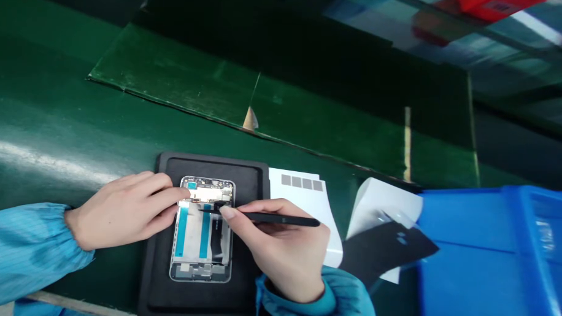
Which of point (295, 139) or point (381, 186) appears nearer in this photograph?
point (295, 139)

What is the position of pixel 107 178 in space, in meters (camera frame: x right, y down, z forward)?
(-0.189, 0.032, 0.181)

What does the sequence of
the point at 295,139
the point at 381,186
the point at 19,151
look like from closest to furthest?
the point at 19,151 < the point at 295,139 < the point at 381,186

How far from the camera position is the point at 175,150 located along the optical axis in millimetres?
254

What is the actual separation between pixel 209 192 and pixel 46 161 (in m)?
0.22

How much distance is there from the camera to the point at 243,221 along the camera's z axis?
8.56 inches

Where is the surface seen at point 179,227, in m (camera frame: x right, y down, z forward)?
(-0.103, 0.112, 0.218)

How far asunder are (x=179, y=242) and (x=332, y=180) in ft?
0.93

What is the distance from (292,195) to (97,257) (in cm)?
28.8

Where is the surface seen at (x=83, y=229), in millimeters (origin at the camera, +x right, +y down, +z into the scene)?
(-159, 90, 118)

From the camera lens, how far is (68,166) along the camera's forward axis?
0.15 meters

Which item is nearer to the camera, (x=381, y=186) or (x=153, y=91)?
(x=153, y=91)

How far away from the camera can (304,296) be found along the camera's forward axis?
8.63 inches

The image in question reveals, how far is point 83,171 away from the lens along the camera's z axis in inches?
6.35

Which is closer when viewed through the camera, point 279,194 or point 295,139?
point 279,194

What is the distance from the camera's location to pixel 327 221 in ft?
1.18

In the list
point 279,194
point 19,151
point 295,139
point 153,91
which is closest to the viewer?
point 19,151

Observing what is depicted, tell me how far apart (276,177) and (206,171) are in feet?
0.38

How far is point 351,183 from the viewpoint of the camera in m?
0.45

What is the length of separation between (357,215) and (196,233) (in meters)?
0.27

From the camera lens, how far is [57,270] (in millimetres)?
90

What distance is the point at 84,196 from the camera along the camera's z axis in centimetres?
15.9

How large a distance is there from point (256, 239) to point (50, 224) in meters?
0.20
